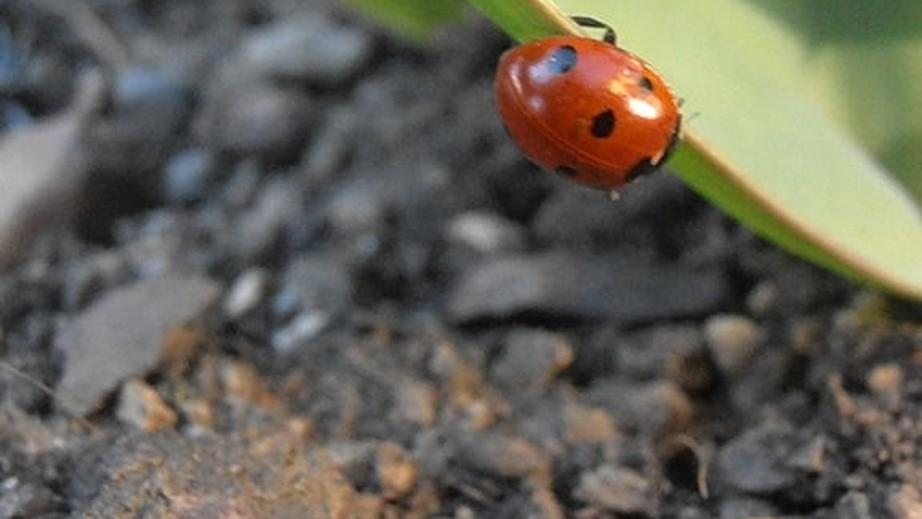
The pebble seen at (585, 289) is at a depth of three inches.
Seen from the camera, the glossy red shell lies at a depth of three inches.
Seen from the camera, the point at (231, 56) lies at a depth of four inches.
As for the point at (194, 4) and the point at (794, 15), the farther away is the point at (194, 4).
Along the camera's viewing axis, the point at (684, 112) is three inches out.
